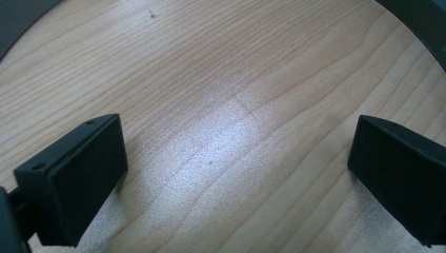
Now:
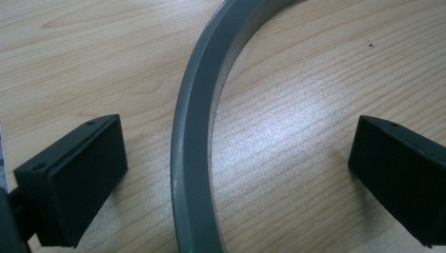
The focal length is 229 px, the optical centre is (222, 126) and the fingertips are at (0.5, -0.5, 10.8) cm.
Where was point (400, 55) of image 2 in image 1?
[178, 20]
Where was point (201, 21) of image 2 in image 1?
out of view
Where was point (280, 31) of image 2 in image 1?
[64, 16]
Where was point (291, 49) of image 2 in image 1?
[72, 31]
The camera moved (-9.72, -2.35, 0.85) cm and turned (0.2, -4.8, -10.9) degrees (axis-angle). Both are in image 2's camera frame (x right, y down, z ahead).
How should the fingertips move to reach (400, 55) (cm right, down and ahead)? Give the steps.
Match in image 1: (178, 20)
Lens distortion: small
With the camera's turn undone = (178, 20) rotated by (-0.2, 4.8, 10.9) degrees = (218, 17)
Disparity in x = 218 - 400 = -182 px
Pixels from centre = 218 - 222 = -4 px
Depth = (focal length * move right - pixels from centre * move ahead) / disparity = (229 * (-9.72) - (-4) * 0.85) / (-182) = (-2225.88 - (-3.4)) / (-182) = -2222.48 / (-182) = 12.2 cm
Right of the camera = (x - centre x) * depth / focal length = (400 - 222) * 12.2 / 229 = 9.5 cm
Down from the camera = (y - centre y) * depth / focal length = (55 - 126) * 12.2 / 229 = -3.8 cm
Offset = (right, down, depth) - fingertips = (9.5, -3.8, 12.2) - (0.5, -0.5, 10.8) = (9.0, -3.3, 1.4) cm
Is that point where the fingertips would close? no
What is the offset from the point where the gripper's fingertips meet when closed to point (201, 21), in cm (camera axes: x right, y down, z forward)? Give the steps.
Match in image 1: out of view, so can't triangulate
Depth ≈ 12.8 cm
Right of the camera = (x - centre x) * depth / focal length = (201 - 222) * 12.8 / 229 = -1.2 cm
Down from the camera = (y - centre y) * depth / focal length = (21 - 126) * 12.8 / 229 = -5.9 cm
Offset = (right, down, depth) - fingertips = (-1.2, -5.9, 12.8) - (0.5, -0.5, 10.8) = (-1.7, -5.4, 2.0) cm
Is that point where the fingertips would close? no
